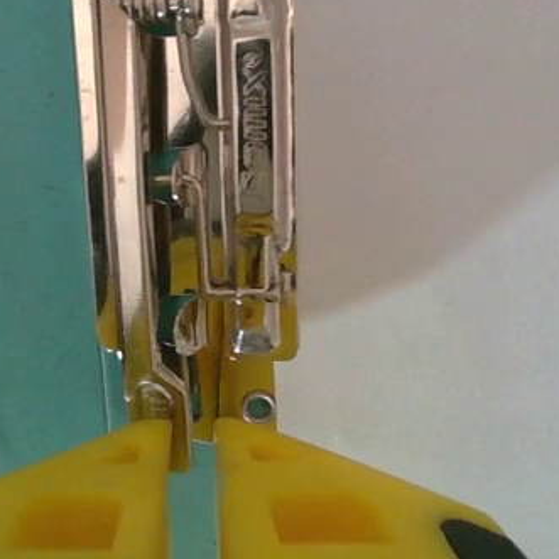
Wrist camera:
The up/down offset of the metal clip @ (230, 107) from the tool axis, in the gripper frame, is 44 mm up.
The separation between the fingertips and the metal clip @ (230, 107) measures 49 mm.
